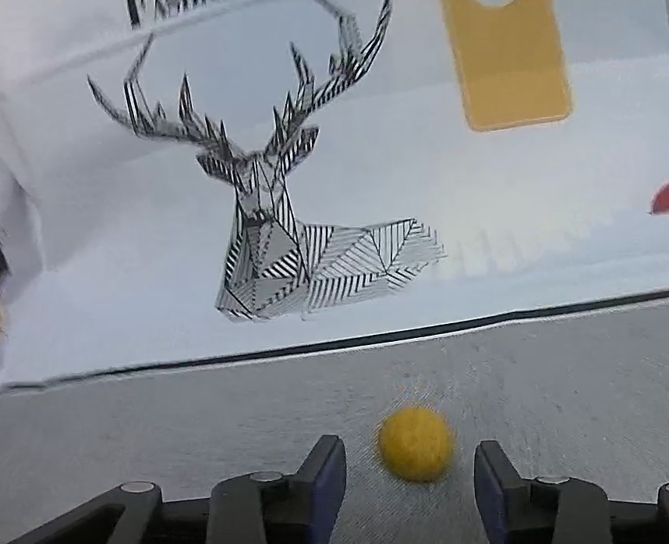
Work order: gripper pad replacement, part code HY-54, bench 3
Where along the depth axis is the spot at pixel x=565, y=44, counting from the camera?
28.5cm
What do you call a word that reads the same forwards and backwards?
A palindrome
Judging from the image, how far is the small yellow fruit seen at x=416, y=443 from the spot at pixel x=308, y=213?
17.2cm
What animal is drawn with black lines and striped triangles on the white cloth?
A deer with antlers
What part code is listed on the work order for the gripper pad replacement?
The part code listed is HY-54.
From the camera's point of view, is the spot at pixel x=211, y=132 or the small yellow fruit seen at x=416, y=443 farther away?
the spot at pixel x=211, y=132
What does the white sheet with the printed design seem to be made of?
It seems to be made of fabric.
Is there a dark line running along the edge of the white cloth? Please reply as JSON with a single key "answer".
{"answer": "yes"}
